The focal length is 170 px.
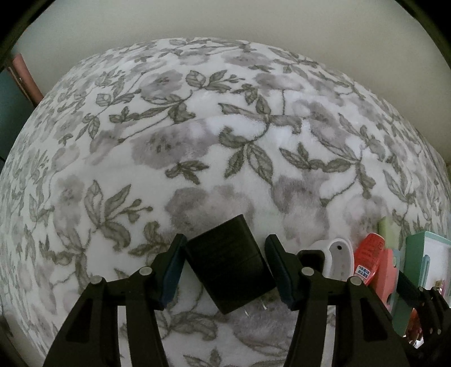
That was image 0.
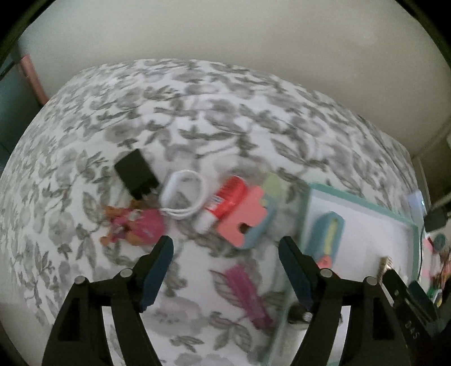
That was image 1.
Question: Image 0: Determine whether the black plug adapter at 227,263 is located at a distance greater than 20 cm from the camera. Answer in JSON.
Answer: {"result": false}

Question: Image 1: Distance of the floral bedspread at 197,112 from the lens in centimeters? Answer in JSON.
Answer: {"result_cm": 25.8}

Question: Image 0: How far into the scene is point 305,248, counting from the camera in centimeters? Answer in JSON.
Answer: {"result_cm": 11.8}

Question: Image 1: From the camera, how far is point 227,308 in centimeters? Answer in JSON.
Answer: {"result_cm": 15.4}

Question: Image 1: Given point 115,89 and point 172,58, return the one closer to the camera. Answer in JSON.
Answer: {"result": "point 115,89"}

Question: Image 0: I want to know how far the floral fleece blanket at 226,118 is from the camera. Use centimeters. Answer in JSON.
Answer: {"result_cm": 14.9}

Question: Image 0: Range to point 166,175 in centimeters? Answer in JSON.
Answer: {"result_cm": 13.7}

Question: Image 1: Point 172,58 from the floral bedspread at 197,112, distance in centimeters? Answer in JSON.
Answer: {"result_cm": 28.1}

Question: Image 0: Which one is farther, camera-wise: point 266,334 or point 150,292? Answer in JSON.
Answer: {"result": "point 266,334"}

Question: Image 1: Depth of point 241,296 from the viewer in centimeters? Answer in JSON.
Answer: {"result_cm": 15.4}

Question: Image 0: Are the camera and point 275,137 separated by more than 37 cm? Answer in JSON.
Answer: {"result": false}

